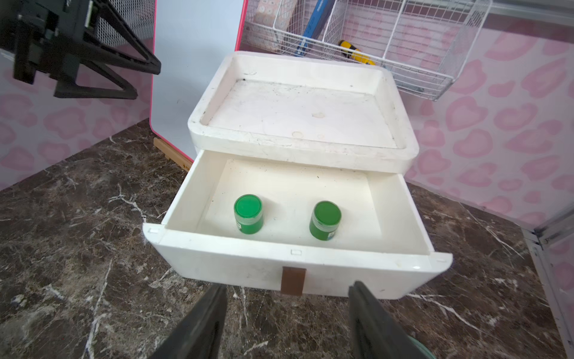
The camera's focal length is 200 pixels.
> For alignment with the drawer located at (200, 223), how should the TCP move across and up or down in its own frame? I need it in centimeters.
left: 10.4 centimeters, down: 6.4 centimeters
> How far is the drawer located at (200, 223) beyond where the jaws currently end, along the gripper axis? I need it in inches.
5.2 inches
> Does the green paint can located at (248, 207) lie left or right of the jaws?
left
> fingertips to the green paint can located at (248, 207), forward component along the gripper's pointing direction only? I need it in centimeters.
13.1 centimeters
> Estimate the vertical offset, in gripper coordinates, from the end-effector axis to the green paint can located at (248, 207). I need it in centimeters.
down: 4.1 centimeters
